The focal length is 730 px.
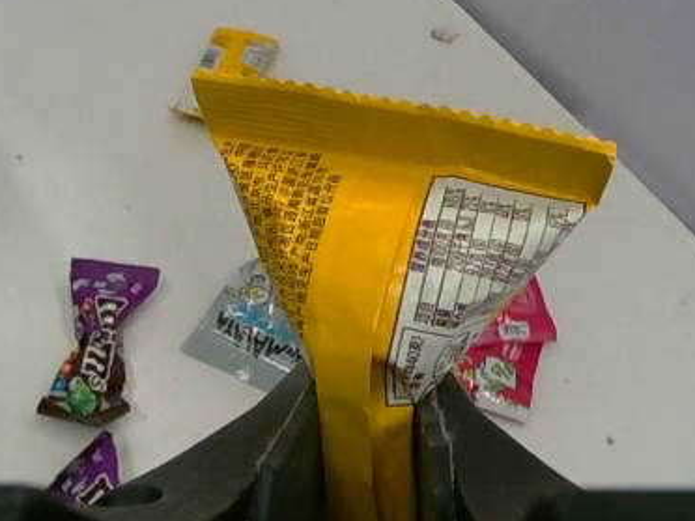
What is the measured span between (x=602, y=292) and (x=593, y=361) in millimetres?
72

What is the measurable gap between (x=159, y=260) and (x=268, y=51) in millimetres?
254

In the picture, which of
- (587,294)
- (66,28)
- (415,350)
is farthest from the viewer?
(66,28)

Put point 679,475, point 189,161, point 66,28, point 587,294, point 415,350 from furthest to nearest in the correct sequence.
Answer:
1. point 66,28
2. point 189,161
3. point 587,294
4. point 679,475
5. point 415,350

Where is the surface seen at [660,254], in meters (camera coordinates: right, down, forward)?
(0.285, -0.005, 0.645)

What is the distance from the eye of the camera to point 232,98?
0.386ft

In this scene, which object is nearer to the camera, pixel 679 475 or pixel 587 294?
pixel 679 475

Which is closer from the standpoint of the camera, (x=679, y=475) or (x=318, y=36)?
(x=679, y=475)

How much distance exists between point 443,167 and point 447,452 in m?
0.045

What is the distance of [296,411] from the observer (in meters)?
0.107

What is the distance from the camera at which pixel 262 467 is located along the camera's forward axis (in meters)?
0.088

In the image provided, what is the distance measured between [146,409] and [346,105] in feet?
1.452

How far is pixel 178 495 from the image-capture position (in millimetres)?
76

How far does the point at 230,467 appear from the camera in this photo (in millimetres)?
86

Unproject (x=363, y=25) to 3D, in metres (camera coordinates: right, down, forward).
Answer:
(0.018, -0.252, 0.791)

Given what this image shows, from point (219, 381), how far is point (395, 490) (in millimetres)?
429

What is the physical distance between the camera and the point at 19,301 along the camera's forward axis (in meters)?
0.556

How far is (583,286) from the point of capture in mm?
615

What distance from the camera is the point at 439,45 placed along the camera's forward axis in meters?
0.786

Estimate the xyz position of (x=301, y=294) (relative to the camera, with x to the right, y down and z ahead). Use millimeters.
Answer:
(-7, 5, 115)

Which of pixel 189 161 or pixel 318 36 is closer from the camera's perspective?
pixel 189 161

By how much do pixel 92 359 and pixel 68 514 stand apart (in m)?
0.490

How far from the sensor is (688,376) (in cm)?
57.1
